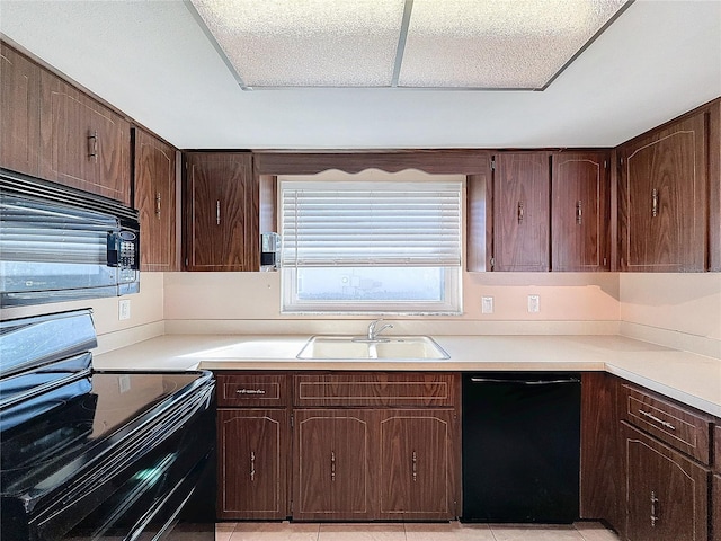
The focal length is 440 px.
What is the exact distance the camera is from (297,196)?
9.39 ft

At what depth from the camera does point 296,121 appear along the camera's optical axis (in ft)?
6.60

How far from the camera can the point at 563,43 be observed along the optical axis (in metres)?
1.23

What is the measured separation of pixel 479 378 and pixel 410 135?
1.25 m

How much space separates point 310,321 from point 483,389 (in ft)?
3.79

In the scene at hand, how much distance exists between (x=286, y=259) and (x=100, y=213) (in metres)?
1.42

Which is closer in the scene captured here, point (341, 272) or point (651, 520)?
point (651, 520)

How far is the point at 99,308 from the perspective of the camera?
7.33 ft

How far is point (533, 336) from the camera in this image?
8.96 feet

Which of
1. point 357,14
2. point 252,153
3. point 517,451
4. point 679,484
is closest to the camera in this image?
point 357,14

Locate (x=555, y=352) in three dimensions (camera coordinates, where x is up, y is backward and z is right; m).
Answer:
(-0.42, -2.27, 1.00)

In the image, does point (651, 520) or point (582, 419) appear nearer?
point (651, 520)

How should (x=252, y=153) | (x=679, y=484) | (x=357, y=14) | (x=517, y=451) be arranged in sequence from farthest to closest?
(x=252, y=153) → (x=517, y=451) → (x=679, y=484) → (x=357, y=14)

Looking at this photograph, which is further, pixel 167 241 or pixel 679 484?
pixel 167 241

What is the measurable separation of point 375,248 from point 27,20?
201 centimetres

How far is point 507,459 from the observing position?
2.13m

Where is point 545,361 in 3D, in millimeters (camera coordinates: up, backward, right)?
(-430, -2098, 878)

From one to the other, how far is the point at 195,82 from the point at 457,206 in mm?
1761

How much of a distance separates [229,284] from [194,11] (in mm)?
1946

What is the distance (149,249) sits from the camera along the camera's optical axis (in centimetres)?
220

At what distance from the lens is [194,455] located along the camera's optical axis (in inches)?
62.3

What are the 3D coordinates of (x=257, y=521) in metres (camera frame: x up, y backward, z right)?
(-1.24, -2.20, -0.51)

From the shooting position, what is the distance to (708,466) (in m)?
1.50
